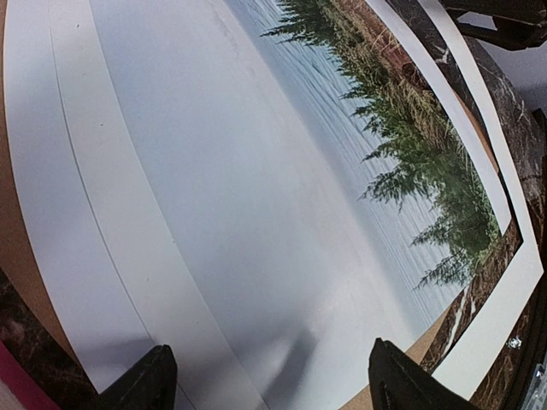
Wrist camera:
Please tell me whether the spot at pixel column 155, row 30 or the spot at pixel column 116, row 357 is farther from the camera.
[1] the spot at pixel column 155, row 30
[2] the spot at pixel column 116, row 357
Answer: [1]
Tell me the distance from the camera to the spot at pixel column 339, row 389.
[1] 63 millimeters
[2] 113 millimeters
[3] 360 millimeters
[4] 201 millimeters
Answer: [2]
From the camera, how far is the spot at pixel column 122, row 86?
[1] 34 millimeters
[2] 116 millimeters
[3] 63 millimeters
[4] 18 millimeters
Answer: [2]
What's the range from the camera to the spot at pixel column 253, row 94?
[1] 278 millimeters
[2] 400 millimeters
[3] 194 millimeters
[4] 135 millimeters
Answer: [4]
